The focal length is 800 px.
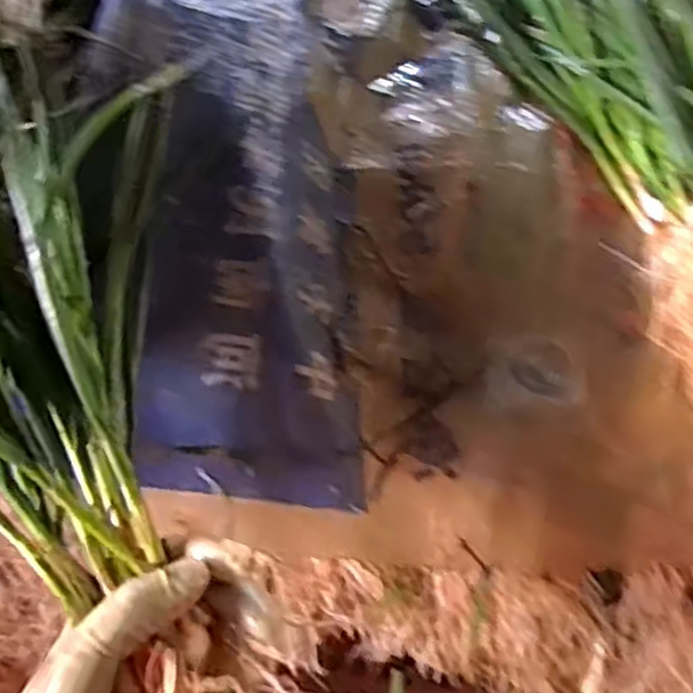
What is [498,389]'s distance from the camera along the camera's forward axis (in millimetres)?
483

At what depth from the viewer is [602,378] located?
48.2 centimetres

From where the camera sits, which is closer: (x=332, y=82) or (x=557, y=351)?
(x=557, y=351)

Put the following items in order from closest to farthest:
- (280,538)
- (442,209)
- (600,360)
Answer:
(280,538) → (600,360) → (442,209)

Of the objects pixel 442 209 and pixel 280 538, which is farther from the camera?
pixel 442 209

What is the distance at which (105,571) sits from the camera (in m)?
0.34

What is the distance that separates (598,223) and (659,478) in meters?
0.17

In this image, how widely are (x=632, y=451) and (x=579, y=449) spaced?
0.093ft

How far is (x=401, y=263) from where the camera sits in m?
0.52

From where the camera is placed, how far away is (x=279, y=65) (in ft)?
1.74

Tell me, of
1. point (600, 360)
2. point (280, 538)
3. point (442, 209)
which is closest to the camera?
point (280, 538)

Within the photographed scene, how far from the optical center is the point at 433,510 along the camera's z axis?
1.508 feet

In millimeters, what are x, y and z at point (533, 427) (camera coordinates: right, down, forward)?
(108, 44, 473)

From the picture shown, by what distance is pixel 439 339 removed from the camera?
500 mm

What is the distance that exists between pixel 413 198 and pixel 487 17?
0.23m

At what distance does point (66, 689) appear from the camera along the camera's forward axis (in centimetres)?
31.7

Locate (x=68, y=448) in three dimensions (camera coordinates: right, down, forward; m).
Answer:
(-0.125, 0.044, 0.362)

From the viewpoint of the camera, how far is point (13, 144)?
40.3 cm

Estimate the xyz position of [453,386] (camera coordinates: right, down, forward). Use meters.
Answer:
(0.064, 0.022, 0.488)

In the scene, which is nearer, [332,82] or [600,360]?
[600,360]

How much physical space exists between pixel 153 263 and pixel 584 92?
345 mm

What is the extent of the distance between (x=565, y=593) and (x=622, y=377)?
0.13 metres

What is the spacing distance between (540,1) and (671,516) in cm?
40.7
